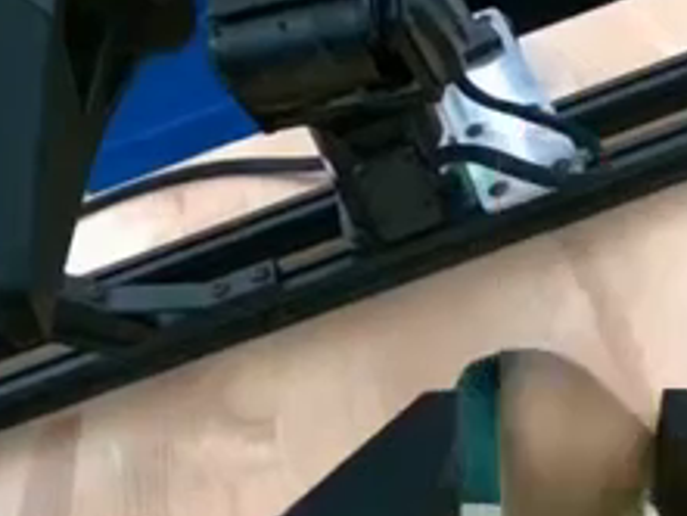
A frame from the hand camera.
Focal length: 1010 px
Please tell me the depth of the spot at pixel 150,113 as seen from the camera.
It's roughly 216.2cm from the lens.
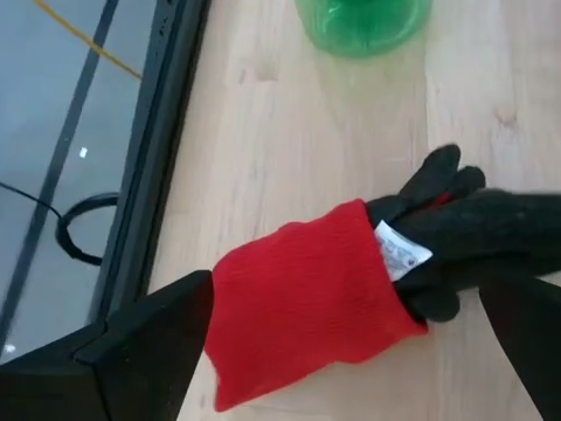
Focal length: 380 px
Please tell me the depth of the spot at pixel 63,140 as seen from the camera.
It's roughly 160.4cm from the lens.
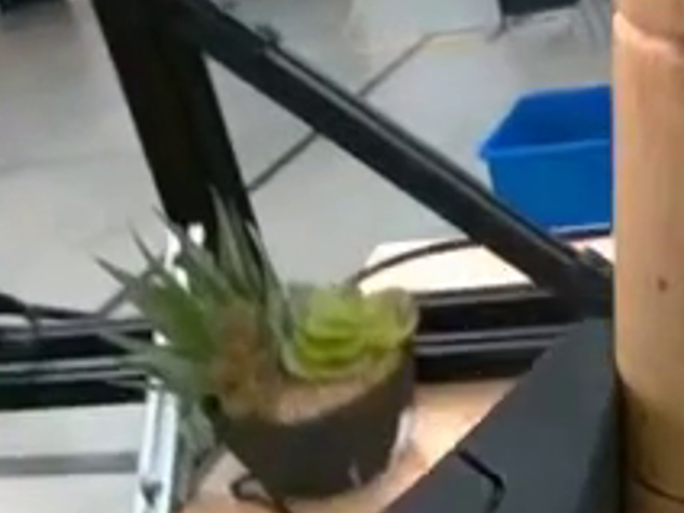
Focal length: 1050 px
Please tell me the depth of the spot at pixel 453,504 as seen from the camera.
It's roughly 6.8cm from the lens.
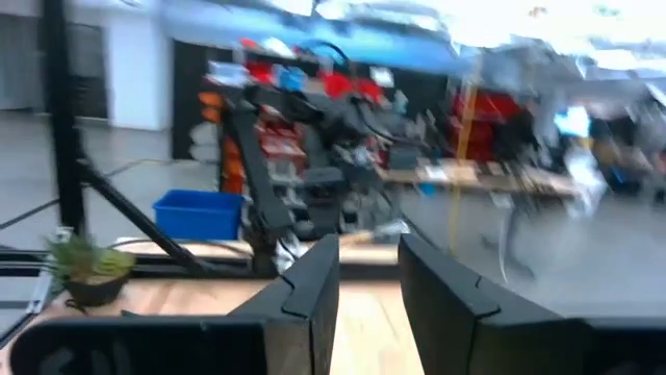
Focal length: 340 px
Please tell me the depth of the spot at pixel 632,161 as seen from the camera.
It's roughly 517.3cm from the lens.
